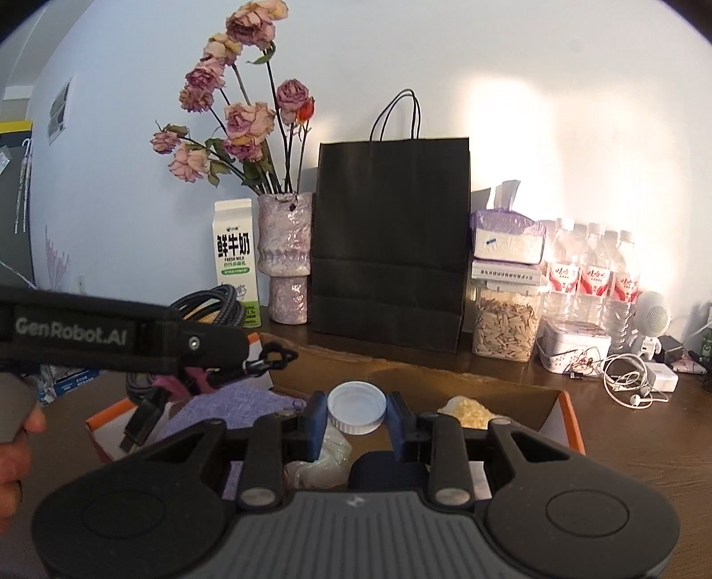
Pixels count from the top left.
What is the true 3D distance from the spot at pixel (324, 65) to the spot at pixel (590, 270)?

636 millimeters

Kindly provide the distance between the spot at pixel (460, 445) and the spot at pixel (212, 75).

554 millimeters

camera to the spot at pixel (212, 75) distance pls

364 millimeters

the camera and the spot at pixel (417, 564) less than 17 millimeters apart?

no

